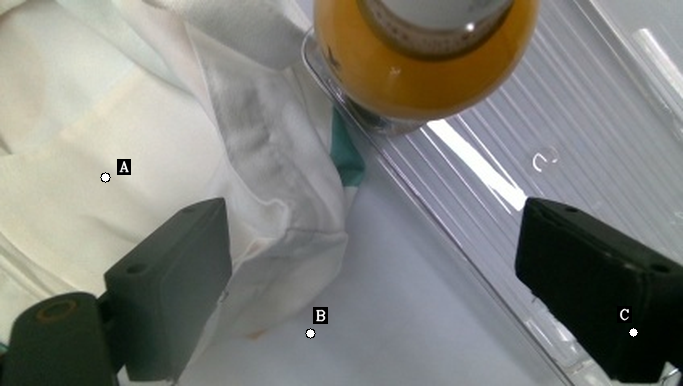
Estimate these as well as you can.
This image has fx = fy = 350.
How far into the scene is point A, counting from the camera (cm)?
About 23.7 cm
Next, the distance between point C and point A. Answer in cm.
About 27.8 cm
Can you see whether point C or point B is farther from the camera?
Point B
